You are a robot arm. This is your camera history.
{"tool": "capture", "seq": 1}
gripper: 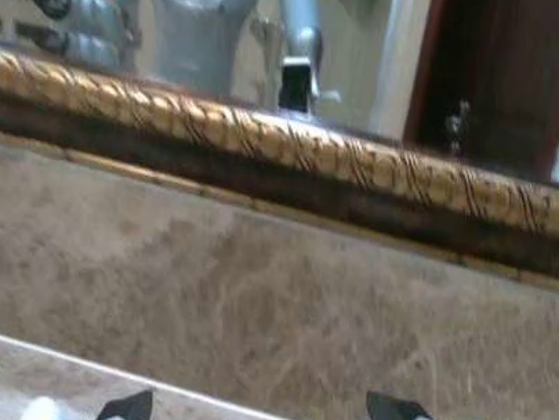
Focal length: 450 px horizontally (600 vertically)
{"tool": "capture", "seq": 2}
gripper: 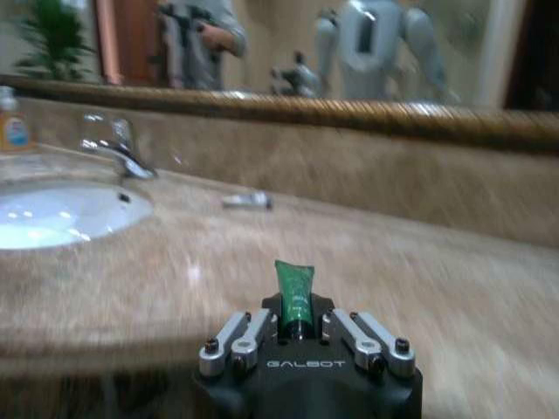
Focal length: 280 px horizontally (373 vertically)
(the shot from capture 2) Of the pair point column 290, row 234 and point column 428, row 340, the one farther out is point column 290, row 234.
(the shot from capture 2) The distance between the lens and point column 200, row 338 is three hundred nine millimetres.
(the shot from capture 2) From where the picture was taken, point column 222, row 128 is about seven hundred twenty-three millimetres away.
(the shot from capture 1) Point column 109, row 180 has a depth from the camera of three hundred thirty-five millimetres.
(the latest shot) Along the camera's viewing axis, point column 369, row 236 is five hundred thirty-two millimetres out.
